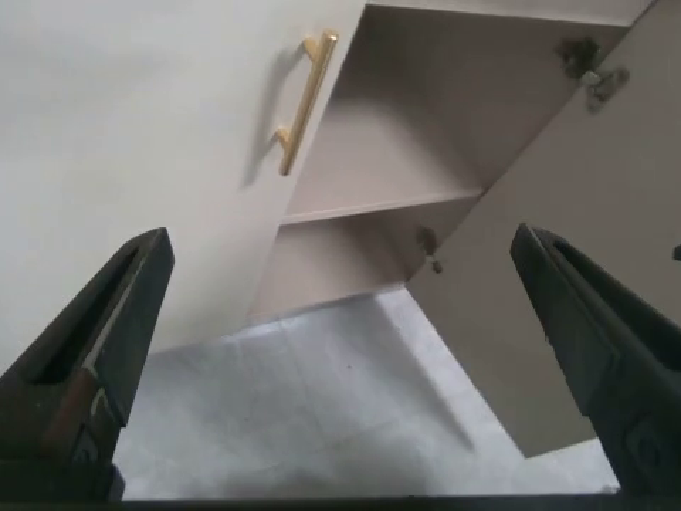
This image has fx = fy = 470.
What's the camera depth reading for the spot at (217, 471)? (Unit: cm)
about 78.9 centimeters

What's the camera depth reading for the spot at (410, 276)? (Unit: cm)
about 99.1 centimeters

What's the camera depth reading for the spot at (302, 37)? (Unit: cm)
about 34.1 centimeters

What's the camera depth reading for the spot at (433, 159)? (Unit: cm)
about 78.8 centimeters

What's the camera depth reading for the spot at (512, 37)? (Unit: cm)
about 69.7 centimeters

